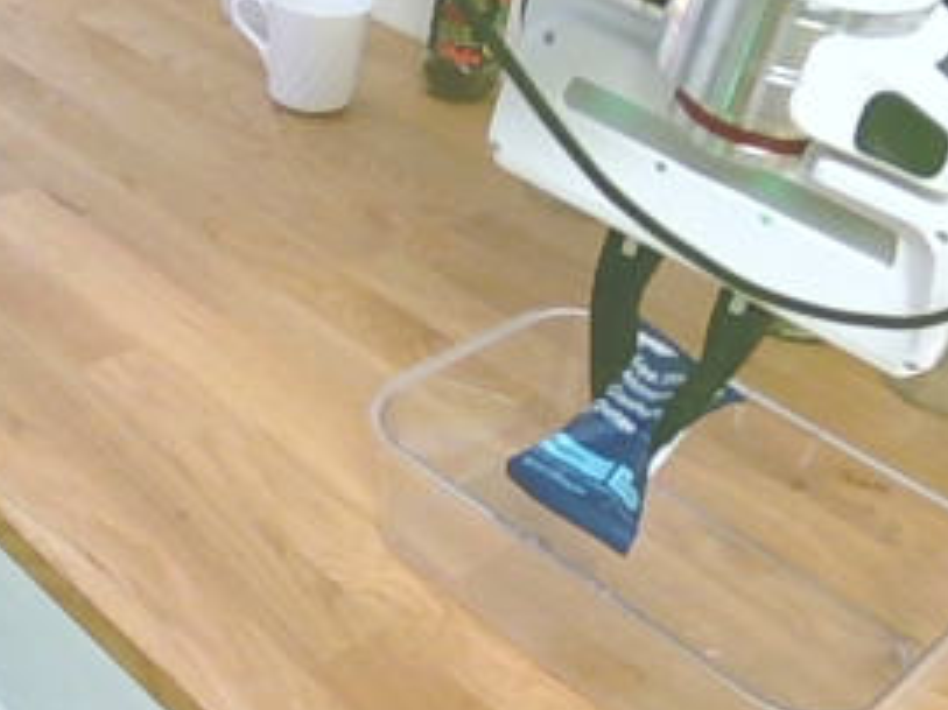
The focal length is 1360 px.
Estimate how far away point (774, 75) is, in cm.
45.4
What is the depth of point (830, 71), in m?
0.44
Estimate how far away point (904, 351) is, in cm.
49.3
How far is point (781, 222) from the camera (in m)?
0.50
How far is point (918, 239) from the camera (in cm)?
47.0
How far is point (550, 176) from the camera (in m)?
0.56
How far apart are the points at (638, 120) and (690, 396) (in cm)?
12.0
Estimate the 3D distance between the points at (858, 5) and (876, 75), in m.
0.02
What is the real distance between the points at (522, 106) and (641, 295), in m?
0.09
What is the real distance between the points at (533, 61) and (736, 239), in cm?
10.7
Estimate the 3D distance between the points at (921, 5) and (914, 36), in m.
0.01
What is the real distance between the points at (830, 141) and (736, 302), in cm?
9.2
